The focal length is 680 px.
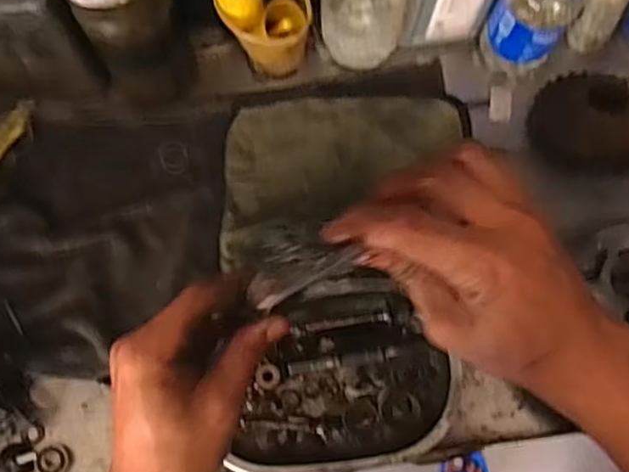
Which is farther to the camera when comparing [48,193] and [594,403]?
[48,193]

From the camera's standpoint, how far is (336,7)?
0.630 meters

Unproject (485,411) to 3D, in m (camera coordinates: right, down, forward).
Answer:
(0.146, 0.152, 0.568)

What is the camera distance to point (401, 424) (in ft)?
1.803

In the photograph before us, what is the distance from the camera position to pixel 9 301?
594 millimetres

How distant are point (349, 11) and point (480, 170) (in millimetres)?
365

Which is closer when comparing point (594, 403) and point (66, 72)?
point (594, 403)

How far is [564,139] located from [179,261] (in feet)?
1.182

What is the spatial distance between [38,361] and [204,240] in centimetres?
17.8

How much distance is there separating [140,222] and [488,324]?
39.4 centimetres

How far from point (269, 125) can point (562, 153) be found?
0.267 metres

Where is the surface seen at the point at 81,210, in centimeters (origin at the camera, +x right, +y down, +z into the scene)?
(-21.2, -1.9, 62.1)

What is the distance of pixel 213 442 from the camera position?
1.122 ft

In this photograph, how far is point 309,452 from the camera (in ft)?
1.822

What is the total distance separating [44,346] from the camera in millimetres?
579

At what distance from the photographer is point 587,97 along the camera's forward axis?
0.609 meters

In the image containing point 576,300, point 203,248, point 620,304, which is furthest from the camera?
point 203,248

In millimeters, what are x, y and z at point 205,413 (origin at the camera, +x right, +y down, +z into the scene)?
(-57, 93, 342)

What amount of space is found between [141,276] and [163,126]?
14.3 centimetres

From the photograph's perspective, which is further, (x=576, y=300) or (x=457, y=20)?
(x=457, y=20)

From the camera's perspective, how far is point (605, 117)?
0.602m

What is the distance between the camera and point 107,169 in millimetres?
638

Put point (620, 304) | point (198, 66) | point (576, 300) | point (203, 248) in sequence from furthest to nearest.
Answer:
1. point (198, 66)
2. point (203, 248)
3. point (620, 304)
4. point (576, 300)
